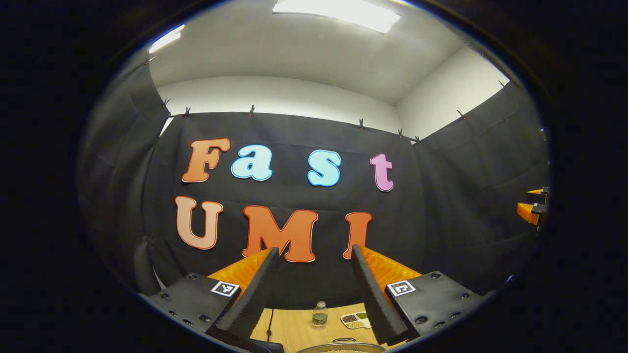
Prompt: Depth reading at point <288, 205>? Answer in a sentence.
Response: From the look of it, point <288, 205> is 24.6 in from the camera.

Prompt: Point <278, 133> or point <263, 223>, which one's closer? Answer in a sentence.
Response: Weighing point <263, 223> against point <278, 133> for camera distance, the nearer is point <263, 223>.

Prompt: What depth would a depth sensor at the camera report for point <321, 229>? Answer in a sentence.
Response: Looking through the camera, point <321, 229> is about 24.3 in away.

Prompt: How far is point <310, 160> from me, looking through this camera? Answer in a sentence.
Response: The range from the camera to point <310, 160> is 28.1 in.

